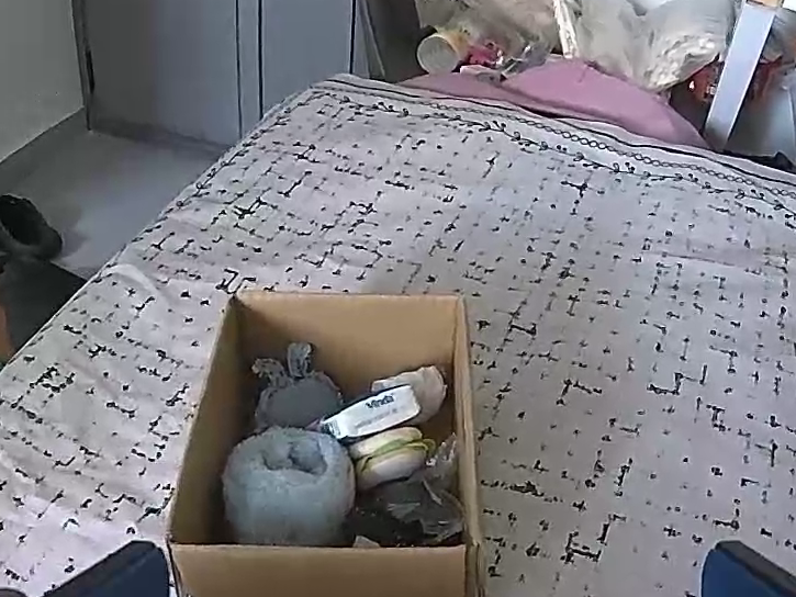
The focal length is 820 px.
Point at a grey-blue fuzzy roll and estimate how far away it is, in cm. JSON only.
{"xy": [284, 481], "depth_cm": 43.5}
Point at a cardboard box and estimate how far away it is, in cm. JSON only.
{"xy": [365, 337], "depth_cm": 53.9}
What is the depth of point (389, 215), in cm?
76.4
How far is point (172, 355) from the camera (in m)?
0.608
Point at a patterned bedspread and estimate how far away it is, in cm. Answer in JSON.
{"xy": [712, 347], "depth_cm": 63.1}
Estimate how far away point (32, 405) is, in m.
0.542
